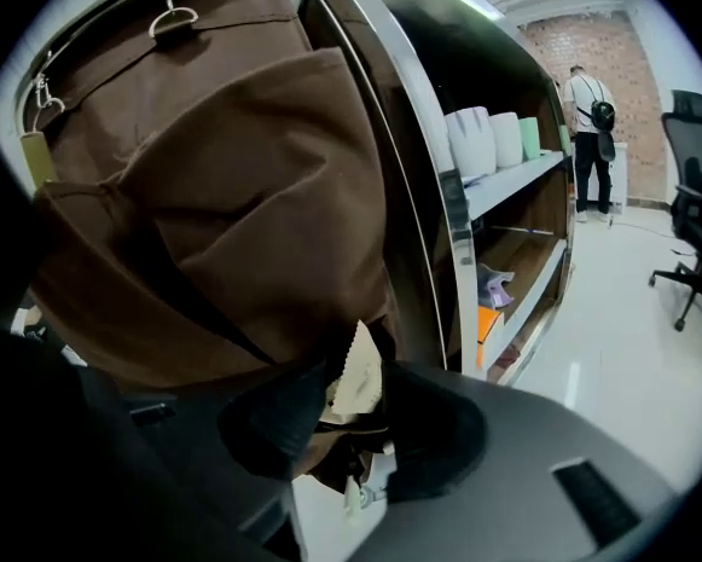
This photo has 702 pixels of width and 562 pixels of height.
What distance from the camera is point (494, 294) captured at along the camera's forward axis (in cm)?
36.2

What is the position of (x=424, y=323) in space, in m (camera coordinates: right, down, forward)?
(0.065, 0.038, 0.154)

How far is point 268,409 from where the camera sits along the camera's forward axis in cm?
5.8

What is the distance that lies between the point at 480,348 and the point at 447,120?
1.081 ft

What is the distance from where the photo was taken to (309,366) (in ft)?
0.277

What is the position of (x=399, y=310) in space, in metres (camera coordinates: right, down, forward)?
(0.040, 0.024, 0.147)

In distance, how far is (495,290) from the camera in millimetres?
368

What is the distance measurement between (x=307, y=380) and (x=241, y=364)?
0.056 meters

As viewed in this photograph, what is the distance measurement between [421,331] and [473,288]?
0.062 metres

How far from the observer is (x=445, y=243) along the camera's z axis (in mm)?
106

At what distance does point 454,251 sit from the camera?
0.106 metres

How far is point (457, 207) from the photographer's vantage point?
0.096 metres

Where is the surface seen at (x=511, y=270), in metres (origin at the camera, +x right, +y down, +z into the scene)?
(0.452, -0.026, 0.413)

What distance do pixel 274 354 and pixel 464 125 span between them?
1.000ft

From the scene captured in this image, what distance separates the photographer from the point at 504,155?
21.3 centimetres

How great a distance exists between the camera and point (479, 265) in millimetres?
476
